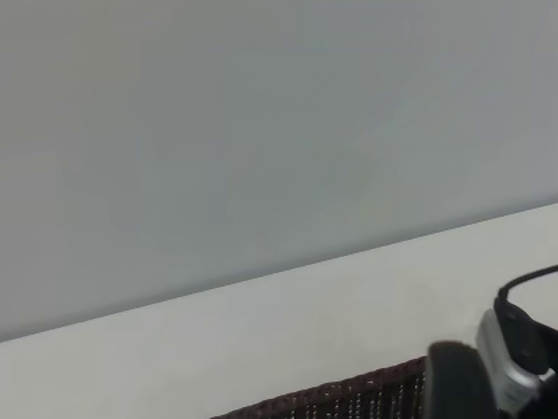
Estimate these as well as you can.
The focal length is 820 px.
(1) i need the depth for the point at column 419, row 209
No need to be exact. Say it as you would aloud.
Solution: one hundred two centimetres
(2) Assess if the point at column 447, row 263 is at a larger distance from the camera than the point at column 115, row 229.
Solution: yes
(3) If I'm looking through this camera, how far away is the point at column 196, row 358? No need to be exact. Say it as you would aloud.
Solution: eighty-five centimetres
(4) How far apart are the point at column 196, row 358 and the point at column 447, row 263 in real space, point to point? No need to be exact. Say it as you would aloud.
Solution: thirty-three centimetres
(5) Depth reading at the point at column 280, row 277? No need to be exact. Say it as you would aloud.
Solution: ninety-five centimetres
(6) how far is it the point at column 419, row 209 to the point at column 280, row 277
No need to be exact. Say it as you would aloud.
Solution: twenty centimetres
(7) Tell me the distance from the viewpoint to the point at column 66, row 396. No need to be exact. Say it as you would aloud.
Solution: eighty centimetres
